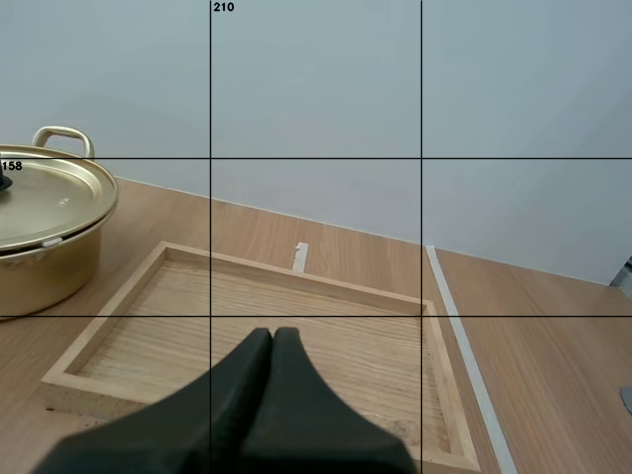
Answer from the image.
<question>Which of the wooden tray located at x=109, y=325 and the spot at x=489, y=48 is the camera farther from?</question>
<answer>the spot at x=489, y=48</answer>
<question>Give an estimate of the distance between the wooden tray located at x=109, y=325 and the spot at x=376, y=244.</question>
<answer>0.314 m</answer>
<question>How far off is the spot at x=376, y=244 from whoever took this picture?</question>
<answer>0.484 m</answer>
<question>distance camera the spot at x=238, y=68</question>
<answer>0.413 m</answer>
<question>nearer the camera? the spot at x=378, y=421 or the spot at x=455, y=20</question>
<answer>the spot at x=378, y=421</answer>
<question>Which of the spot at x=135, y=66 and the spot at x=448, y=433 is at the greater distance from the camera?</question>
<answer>the spot at x=135, y=66</answer>
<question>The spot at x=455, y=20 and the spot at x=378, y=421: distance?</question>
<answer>0.374 m</answer>
